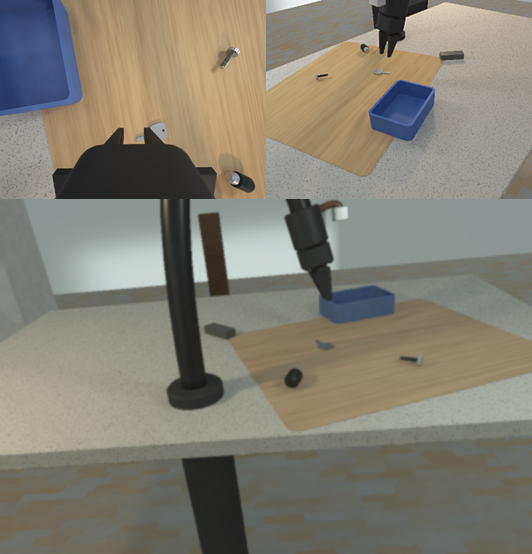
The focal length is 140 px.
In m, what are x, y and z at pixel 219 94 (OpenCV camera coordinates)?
(0.149, -0.008, 0.237)

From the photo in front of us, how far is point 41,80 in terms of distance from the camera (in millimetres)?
197

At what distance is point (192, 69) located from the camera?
0.758ft

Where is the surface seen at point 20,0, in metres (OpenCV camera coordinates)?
(-0.144, -0.127, 0.176)

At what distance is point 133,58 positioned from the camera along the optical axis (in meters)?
0.22

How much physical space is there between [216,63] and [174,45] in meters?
0.08

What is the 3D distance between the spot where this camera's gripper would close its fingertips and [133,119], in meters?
0.08

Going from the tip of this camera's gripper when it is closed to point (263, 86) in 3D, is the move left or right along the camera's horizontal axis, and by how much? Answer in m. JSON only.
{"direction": "right", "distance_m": 0.233}

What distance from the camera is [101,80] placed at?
8.32 inches

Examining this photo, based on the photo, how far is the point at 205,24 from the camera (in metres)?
0.23

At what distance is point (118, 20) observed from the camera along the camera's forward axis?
21.6cm

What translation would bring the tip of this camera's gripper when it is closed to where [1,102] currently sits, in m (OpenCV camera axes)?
(-0.171, -0.029, 0.038)

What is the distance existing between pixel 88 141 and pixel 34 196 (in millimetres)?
106

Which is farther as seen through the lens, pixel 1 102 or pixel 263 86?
pixel 263 86

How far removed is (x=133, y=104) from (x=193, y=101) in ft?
0.34

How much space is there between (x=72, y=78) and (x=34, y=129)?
0.10 m

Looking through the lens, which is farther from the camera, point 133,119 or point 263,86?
point 263,86

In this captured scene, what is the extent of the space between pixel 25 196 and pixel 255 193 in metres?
0.38

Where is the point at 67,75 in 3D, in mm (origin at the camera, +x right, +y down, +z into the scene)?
(-78, -29, 165)

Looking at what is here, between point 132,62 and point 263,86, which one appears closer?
point 132,62

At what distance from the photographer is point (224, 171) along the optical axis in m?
0.24

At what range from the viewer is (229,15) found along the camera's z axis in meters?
0.24

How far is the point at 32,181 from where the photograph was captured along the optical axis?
0.651 ft

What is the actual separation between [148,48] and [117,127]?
137 mm
